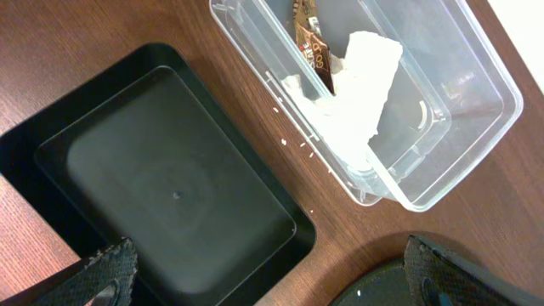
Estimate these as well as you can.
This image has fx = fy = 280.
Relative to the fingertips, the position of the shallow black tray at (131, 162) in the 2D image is higher.
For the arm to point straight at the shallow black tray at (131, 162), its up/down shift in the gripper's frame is 2.7 inches down.
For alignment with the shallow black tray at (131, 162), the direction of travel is left.
